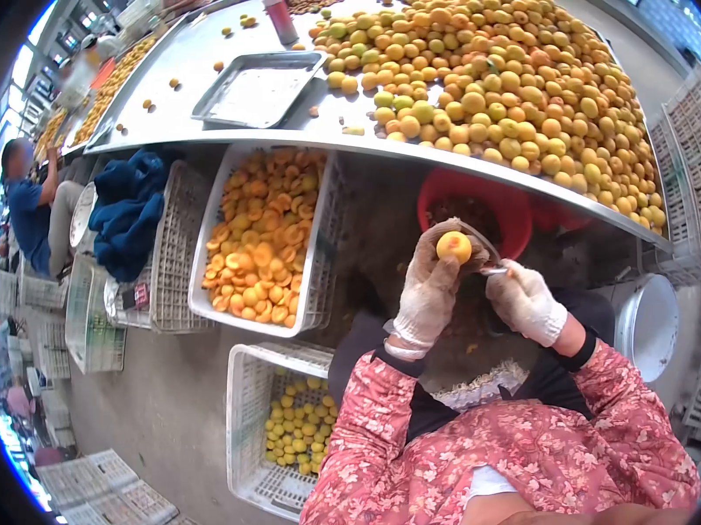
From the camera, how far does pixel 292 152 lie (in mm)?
726

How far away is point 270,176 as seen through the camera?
2.351 feet

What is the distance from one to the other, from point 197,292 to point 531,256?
41.58 inches

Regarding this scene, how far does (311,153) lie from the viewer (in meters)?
0.721

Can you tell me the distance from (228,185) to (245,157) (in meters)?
0.101

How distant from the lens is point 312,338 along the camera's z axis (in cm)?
85.3

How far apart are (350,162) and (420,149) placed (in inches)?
18.23

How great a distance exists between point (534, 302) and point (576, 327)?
7.8 centimetres

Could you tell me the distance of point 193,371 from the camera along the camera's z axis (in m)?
0.844

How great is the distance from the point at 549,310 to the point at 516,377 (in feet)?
1.363

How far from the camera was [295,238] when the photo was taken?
0.639m

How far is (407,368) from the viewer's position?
32.4 centimetres

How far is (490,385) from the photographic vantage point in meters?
0.551

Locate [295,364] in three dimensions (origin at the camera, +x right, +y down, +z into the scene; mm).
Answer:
(-129, 232, 575)

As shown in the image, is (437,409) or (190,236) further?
(190,236)

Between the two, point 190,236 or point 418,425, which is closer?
point 418,425

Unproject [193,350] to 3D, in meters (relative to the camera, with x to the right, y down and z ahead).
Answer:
(-0.611, 0.335, 0.865)

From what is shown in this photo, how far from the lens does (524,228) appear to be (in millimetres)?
570

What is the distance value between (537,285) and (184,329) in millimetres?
860

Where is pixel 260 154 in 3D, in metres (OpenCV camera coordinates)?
(-0.274, -0.322, 0.730)
